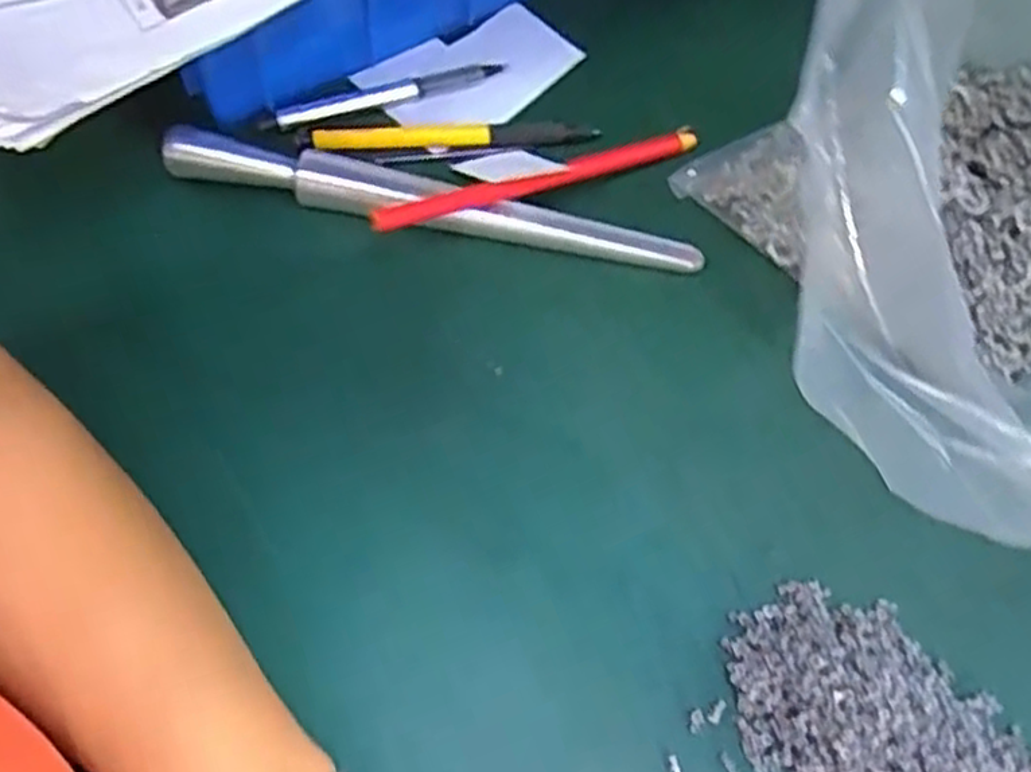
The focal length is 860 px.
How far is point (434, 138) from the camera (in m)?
0.40
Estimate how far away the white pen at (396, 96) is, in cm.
41.4
